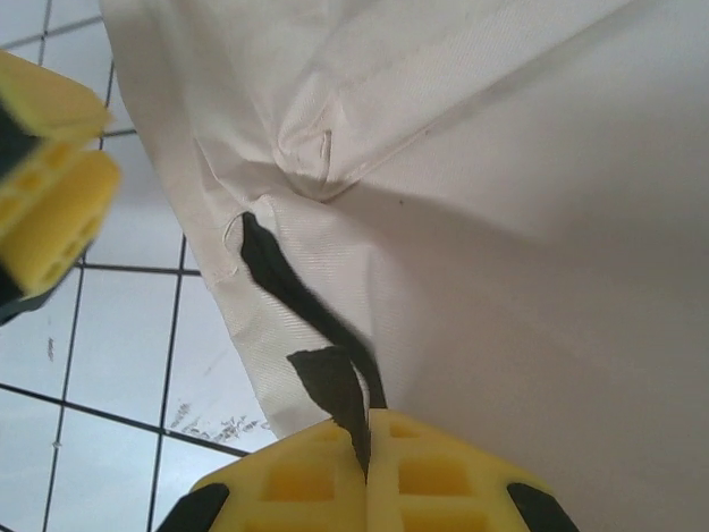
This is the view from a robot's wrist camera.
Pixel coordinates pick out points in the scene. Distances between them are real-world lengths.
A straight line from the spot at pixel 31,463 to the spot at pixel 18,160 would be 31 centimetres long.
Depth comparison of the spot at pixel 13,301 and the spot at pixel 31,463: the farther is the spot at pixel 31,463.
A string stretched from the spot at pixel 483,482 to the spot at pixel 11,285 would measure 18 centimetres.
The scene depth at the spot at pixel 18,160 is 12 centimetres.
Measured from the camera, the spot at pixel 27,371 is 34 centimetres away.
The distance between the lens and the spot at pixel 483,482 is 6 centimetres.
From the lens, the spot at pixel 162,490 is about 27 centimetres away.
